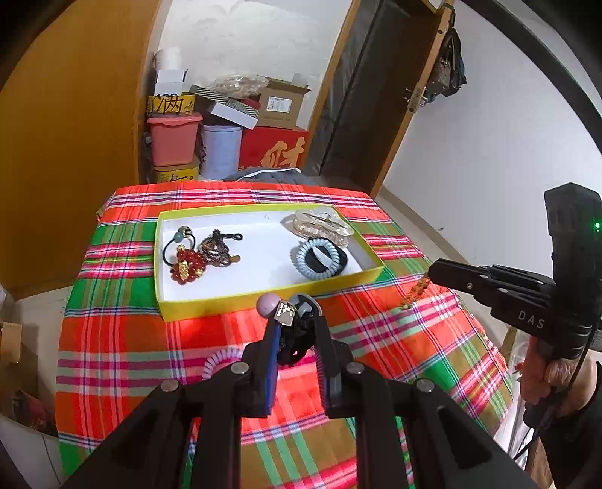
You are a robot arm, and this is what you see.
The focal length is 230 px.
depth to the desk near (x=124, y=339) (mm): 166
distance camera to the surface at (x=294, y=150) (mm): 1201
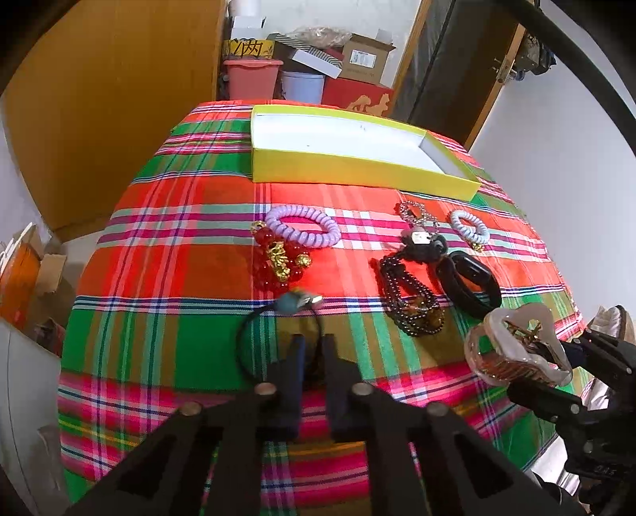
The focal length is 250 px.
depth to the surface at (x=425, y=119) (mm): 1579
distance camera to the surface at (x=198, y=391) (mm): 104
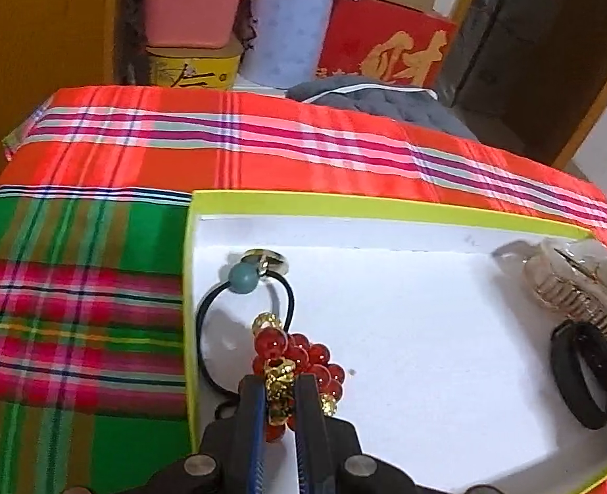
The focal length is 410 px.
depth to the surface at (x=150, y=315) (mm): 157
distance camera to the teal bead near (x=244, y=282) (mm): 167
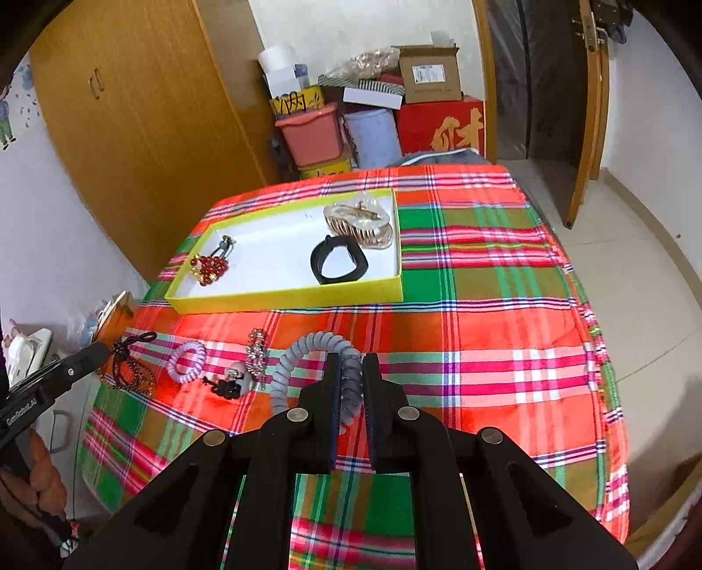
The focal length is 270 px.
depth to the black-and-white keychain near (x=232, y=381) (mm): 209
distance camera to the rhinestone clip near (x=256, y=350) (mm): 229
